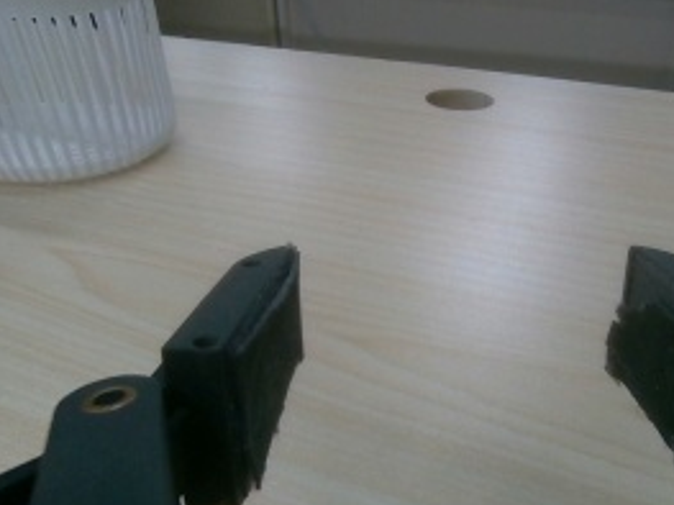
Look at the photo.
**Question:** Looking at this photo, what's the depth of pixel (44, 180)? Answer in a sentence.
**Answer:** Measured from the camera, pixel (44, 180) is 297 mm away.

**Question:** how much behind pixel (367, 488) is pixel (26, 416)
Answer in a sentence.
**Answer:** Subtracting the depth of pixel (367, 488) from that of pixel (26, 416) gives 28 mm.

**Question:** which is nearer, pixel (121, 252) or pixel (480, 88)
Answer in a sentence.
**Answer:** Of pixel (121, 252) and pixel (480, 88), the lower depth value goes to pixel (121, 252).

**Question:** Say the depth of pixel (334, 360). Answer in a sentence.
**Answer:** The estimated depth of pixel (334, 360) from the camera is 186 mm.

**Question:** Camera distance of pixel (526, 329)? Answer in a sentence.
**Answer:** From the viewpoint of this photo, pixel (526, 329) is 193 mm away.

**Question:** How far is pixel (480, 88) away from pixel (334, 360)? Answer in a sentence.
**Answer:** The direct distance between pixel (480, 88) and pixel (334, 360) works out to 298 mm.

**Question:** Please estimate how far pixel (526, 329) lies from pixel (44, 180). Tell me briefly.
**Answer:** Straight-line distance, pixel (526, 329) to pixel (44, 180): 245 mm.

